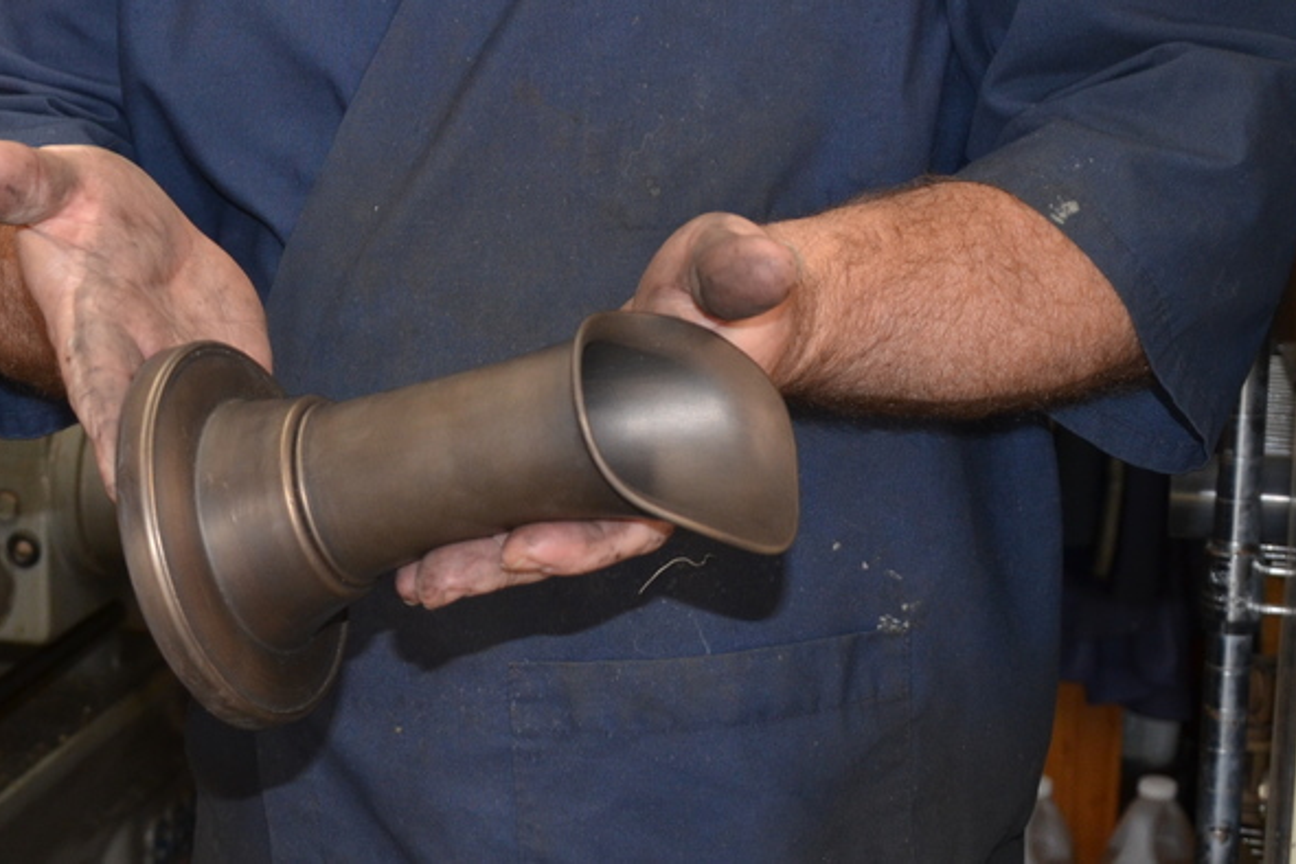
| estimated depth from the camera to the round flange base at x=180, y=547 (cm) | 116.0 |
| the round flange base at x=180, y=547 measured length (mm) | 145 |
